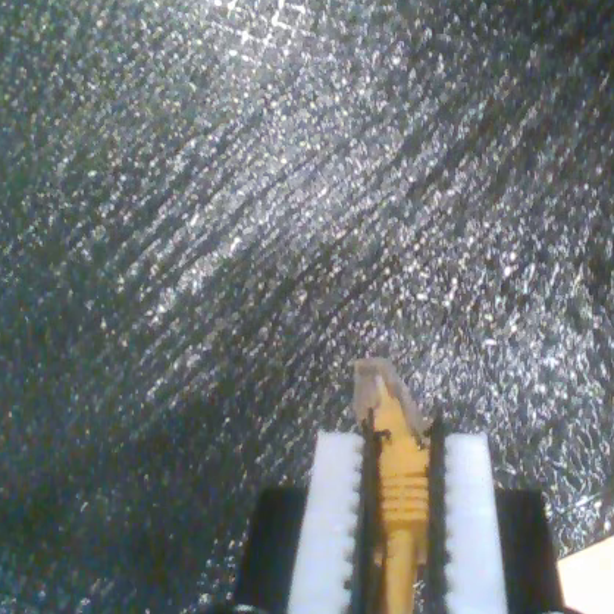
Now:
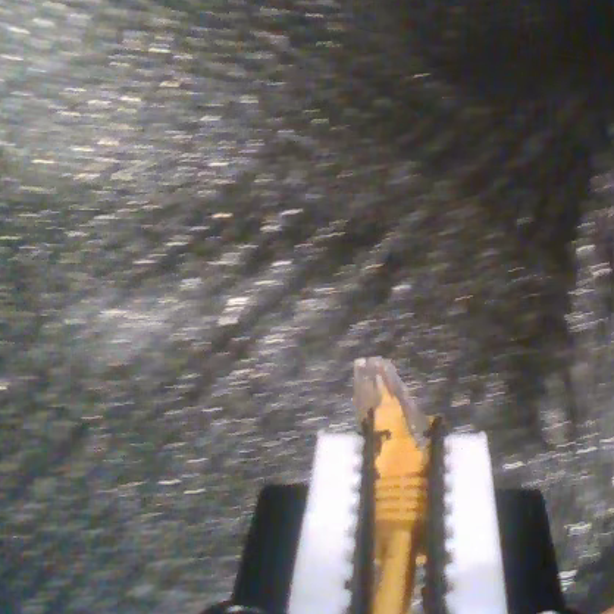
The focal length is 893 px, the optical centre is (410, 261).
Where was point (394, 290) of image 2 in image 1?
[537, 158]
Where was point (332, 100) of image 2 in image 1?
[470, 0]
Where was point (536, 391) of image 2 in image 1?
out of view
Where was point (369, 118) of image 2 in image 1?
[504, 11]
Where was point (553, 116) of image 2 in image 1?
out of view
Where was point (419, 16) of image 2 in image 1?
out of view
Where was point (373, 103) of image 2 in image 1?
out of view
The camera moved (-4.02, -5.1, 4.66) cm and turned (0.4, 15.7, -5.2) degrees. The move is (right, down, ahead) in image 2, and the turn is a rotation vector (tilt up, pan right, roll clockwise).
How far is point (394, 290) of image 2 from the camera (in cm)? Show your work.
Match in image 1: (537, 158)
Lens distortion: small
With the camera's turn undone = (537, 158) rotated by (-0.4, -15.7, 5.2) degrees = (300, 165)
Shift in y = 165 - 290 = -125 px
Pixels from centre = 165 - 261 = -96 px
Depth = (focal length * move down - pixels from centre * move ahead) / shift = (893 * (-5.1) - (-96) * 4.66) / (-125) = (-4554.3 - (-447.36)) / (-125) = -4106.94 / (-125) = 32.9 cm
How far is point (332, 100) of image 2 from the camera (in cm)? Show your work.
Match in image 1: (470, 0)
Lens distortion: small
With the camera's turn undone = (470, 0) rotated by (-0.4, -15.7, 5.2) degrees = (247, -2)
Shift in y = -2 - 100 = -102 px
Pixels from centre = -2 - 261 = -263 px
Depth = (focal length * move down - pixels from centre * move ahead) / shift = (893 * (-5.1) - (-263) * 4.66) / (-102) = (-4554.3 - (-1225.58)) / (-102) = -3328.72 / (-102) = 32.6 cm
